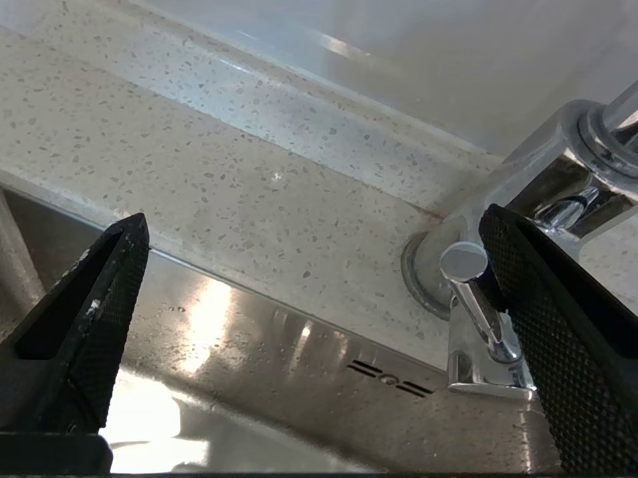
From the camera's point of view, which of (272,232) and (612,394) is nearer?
(612,394)

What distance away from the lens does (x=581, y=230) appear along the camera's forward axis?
152 mm

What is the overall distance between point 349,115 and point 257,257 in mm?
89

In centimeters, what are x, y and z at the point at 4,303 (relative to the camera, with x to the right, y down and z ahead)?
(-20.9, 4.3, 26.5)

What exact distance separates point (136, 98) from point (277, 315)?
5.81 inches

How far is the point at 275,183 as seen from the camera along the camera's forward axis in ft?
0.786

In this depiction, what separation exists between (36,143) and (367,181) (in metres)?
0.178

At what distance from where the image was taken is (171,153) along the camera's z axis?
0.228 meters

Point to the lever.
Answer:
(480, 306)

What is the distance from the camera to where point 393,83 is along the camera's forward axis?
9.13 inches

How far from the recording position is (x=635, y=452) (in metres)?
0.066

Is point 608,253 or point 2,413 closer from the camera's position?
point 2,413

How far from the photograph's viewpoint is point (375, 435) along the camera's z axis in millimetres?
323

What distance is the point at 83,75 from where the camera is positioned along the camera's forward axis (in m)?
0.234

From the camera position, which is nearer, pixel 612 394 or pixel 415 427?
pixel 612 394

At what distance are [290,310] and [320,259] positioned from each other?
3.1 centimetres

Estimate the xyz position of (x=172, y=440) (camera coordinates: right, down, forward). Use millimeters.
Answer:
(-122, 168, 345)

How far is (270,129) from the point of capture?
0.811 feet
